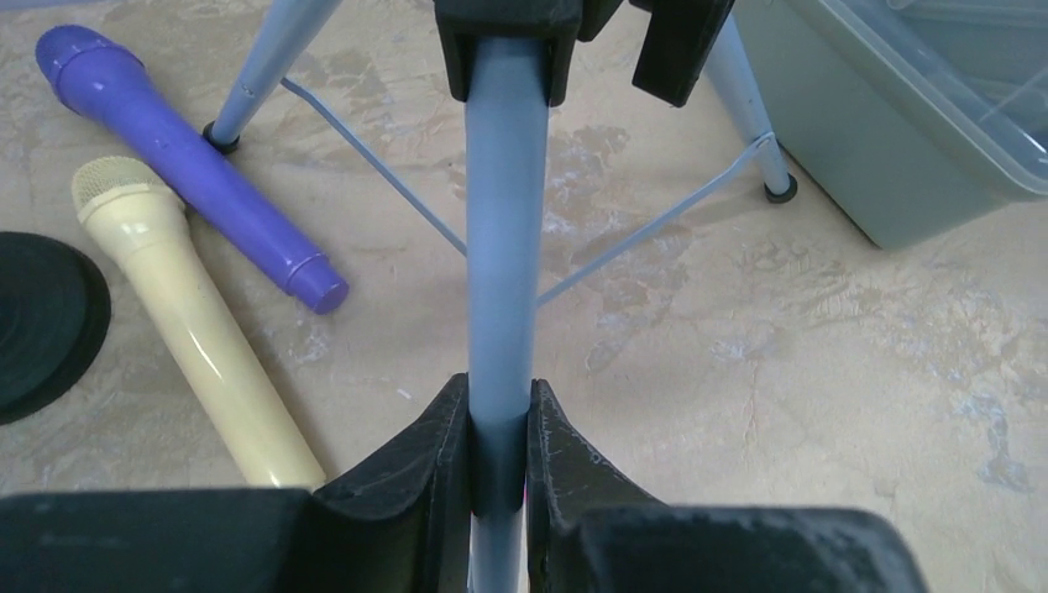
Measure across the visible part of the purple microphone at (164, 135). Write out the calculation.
Physical size ≈ 23.3 cm
Edge pixels: (45, 34), (348, 290)
Apparent size = √((348 − 45)² + (290 − 34)²) = 397 px
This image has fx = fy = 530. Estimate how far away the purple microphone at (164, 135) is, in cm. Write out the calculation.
Distance from the camera = focal length × physical size ÷ apparent size = 530 × 23.3 ÷ 397 = 31.1 cm
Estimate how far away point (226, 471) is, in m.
0.28
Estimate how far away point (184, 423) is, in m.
0.29
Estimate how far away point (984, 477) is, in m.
0.31
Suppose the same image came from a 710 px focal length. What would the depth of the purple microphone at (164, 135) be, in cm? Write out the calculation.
Distance from the camera = focal length × physical size ÷ apparent size = 710 × 23.3 ÷ 397 = 41.7 cm
